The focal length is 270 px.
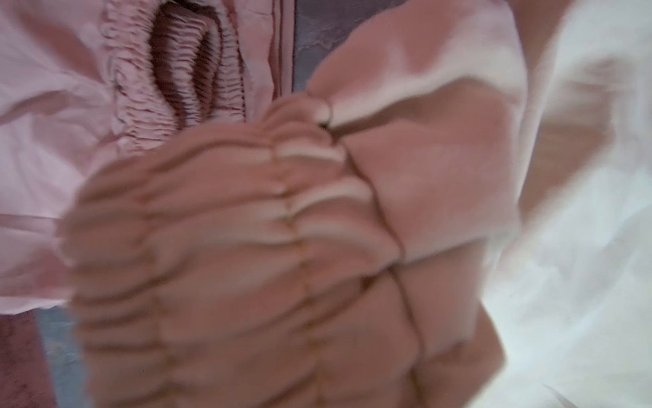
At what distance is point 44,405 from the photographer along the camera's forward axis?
0.290m

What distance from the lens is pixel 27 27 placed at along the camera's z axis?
4.86 inches

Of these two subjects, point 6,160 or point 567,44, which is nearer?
point 567,44

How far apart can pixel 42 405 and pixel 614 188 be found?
1.717ft

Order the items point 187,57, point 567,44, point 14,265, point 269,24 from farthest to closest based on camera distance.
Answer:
point 14,265 → point 269,24 → point 187,57 → point 567,44

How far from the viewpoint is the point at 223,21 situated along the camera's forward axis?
14.7 centimetres

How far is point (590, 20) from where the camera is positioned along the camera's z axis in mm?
105

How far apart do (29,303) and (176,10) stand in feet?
0.690

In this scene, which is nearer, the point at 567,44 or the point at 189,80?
the point at 567,44

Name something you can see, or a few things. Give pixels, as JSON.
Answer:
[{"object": "bunched beige waistband", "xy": [241, 275]}]

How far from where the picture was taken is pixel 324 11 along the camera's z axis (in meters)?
0.161

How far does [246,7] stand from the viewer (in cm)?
15.1

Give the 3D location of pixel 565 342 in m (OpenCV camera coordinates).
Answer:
(0.118, 0.064, 0.141)

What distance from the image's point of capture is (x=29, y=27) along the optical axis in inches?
4.87

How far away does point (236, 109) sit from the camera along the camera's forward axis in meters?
0.168

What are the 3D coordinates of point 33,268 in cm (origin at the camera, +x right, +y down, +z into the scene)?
(-21.6, 4.4, 18.7)

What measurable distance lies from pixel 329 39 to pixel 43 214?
0.794 feet

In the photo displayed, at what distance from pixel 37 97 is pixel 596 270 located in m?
0.324
